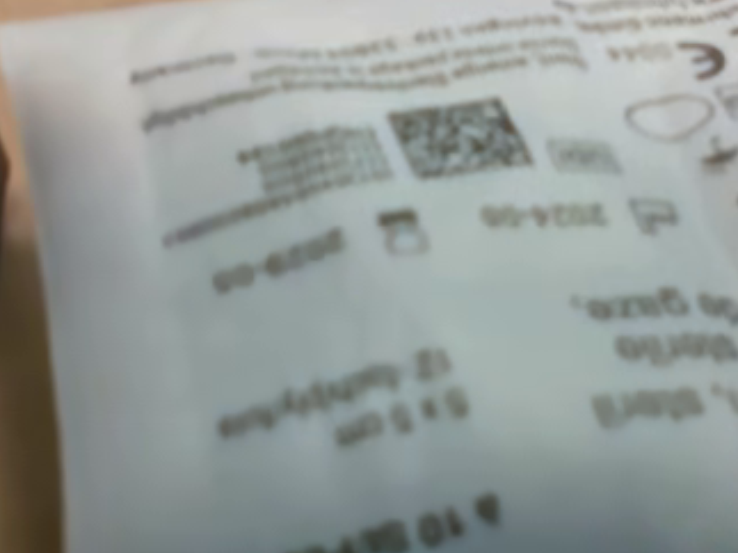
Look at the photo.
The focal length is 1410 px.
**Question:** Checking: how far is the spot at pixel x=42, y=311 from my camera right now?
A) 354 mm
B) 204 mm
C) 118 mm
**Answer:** C

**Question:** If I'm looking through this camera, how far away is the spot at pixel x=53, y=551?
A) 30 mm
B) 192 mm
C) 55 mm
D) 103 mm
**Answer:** D

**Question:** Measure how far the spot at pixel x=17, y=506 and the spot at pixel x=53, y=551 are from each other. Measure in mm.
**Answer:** 5 mm

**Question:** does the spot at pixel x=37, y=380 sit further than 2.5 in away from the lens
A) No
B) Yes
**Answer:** B

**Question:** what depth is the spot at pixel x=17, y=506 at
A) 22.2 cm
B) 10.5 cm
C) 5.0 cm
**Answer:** B

